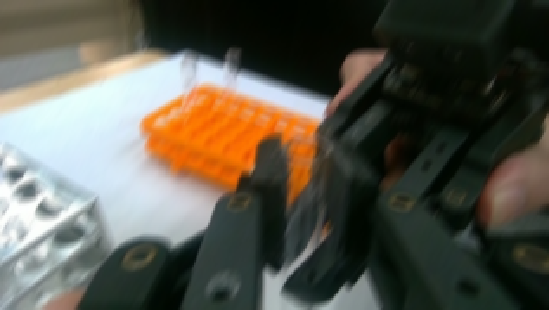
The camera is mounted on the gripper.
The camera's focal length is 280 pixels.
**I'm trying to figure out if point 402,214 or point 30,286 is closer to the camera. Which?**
point 402,214

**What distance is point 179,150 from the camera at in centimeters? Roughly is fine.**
approximately 32 cm

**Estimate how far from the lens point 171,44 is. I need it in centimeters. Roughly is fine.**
approximately 138 cm

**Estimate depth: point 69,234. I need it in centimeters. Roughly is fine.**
approximately 18 cm

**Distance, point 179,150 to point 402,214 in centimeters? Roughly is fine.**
approximately 29 cm

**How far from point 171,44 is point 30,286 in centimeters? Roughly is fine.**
approximately 141 cm

